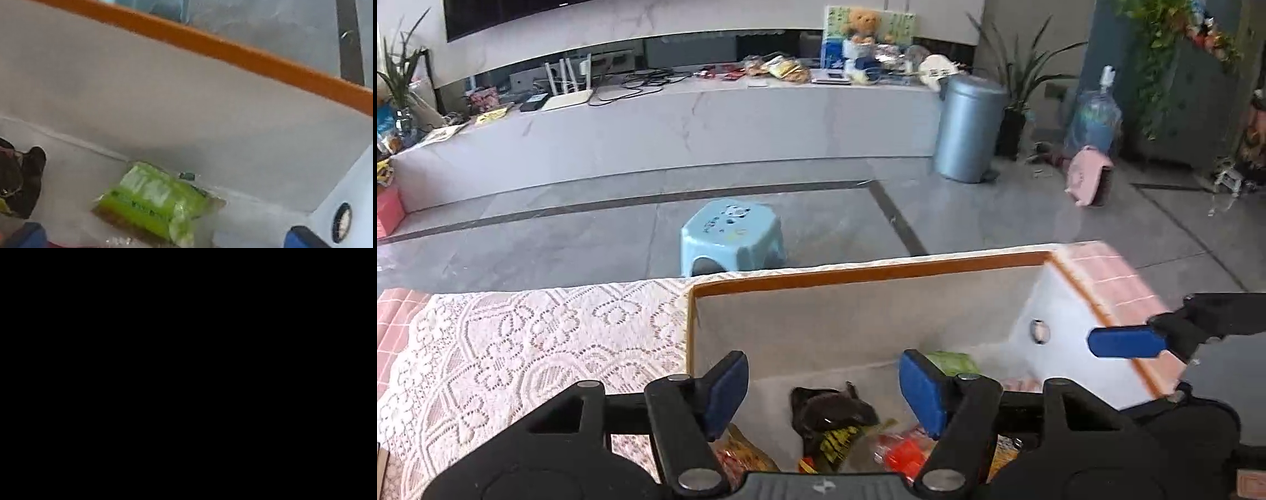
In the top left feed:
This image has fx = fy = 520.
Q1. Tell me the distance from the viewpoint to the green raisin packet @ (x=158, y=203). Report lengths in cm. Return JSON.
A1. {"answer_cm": 26.2}

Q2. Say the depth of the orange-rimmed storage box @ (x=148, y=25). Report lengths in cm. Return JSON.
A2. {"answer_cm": 24.3}

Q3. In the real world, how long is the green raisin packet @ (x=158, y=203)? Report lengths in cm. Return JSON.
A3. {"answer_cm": 4.8}

